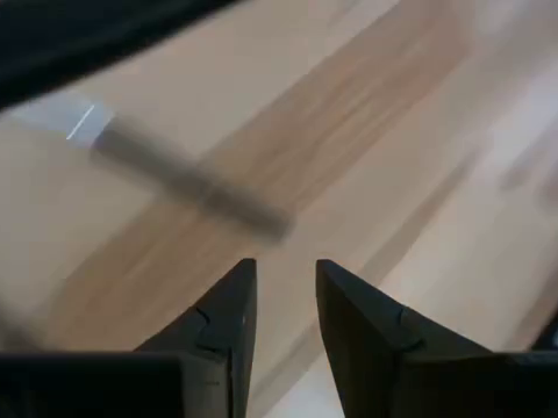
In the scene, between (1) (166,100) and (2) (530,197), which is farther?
(2) (530,197)

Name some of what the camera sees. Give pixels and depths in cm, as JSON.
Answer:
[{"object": "blurred brush", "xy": [191, 185], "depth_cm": 15.0}]

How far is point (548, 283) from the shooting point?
283mm

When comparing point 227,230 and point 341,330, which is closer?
point 341,330

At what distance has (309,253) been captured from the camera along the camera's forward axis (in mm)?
180

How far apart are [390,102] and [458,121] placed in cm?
5.4

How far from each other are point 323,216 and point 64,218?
11.2cm

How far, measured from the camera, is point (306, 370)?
18.4cm

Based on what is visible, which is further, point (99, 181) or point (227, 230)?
point (227, 230)

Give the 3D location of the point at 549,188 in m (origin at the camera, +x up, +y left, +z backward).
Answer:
(0.014, -0.190, -0.276)

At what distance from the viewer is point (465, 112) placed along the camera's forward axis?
0.749ft

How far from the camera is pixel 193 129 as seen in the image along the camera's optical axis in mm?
149

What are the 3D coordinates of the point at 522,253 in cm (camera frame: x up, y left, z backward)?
(-3.1, -16.6, -26.6)

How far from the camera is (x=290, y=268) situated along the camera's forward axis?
0.576 feet

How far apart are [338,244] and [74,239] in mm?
118

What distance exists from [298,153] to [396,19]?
0.093 metres

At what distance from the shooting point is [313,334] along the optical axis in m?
0.184

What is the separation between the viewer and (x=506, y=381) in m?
0.039
